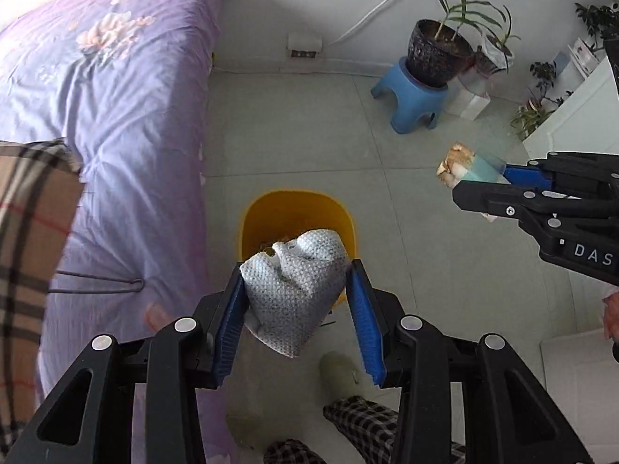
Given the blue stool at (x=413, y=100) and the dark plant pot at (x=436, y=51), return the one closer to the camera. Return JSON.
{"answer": "dark plant pot"}
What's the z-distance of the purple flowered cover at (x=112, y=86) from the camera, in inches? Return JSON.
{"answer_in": 18.1}
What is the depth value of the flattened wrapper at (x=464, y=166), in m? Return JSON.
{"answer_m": 0.145}
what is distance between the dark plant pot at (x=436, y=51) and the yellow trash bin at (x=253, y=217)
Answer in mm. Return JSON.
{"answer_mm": 815}
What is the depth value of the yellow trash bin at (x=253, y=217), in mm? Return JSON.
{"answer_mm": 546}
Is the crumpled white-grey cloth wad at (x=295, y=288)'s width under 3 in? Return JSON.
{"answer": true}
